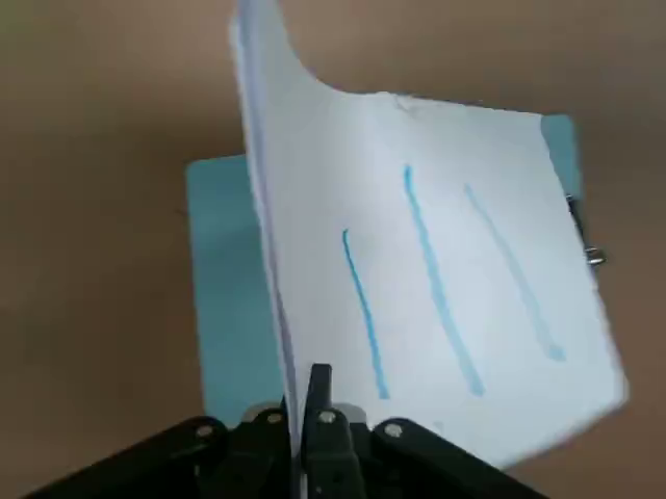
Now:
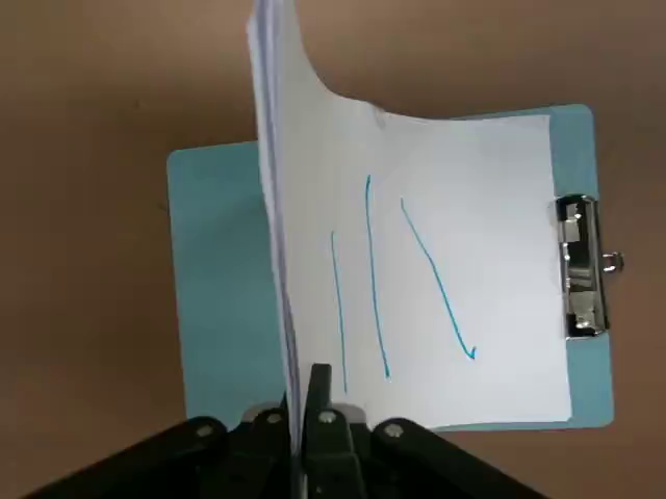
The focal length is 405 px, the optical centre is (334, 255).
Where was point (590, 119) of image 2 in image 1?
[570, 127]
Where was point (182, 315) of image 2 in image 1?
[200, 315]
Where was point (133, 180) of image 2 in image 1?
[154, 189]
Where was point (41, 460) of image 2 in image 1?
[61, 459]
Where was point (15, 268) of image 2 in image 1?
[40, 274]
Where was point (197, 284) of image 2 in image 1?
[214, 285]
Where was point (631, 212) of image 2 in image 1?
[611, 211]
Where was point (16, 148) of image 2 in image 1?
[43, 162]
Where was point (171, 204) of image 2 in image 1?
[189, 211]
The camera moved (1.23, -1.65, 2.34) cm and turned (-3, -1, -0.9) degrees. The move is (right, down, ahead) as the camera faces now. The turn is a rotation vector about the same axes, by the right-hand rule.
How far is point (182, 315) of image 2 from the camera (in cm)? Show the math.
In image 1: (200, 315)
Lens distortion: small
Corrected for the turn = (200, 315) rotated by (3, 1, 0.9) degrees = (208, 291)
Disparity in x = 208 - 182 = 26 px
Pixels from centre = 208 - 334 = -126 px
Depth = (focal length * move right - pixels from centre * move ahead) / disparity = (405 * 1.23 - (-126) * 2.34) / 26 = (498.15 - (-294.84)) / 26 = 792.99 / 26 = 30.5 cm
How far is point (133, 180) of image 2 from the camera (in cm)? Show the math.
In image 1: (154, 189)
Lens distortion: small
Corrected for the turn = (154, 189) rotated by (3, 1, 0.9) degrees = (162, 165)
Disparity in x = 162 - 133 = 29 px
Pixels from centre = 162 - 334 = -172 px
Depth = (focal length * move right - pixels from centre * move ahead) / disparity = (405 * 1.23 - (-172) * 2.34) / 29 = (498.15 - (-402.48)) / 29 = 900.63 / 29 = 31.1 cm
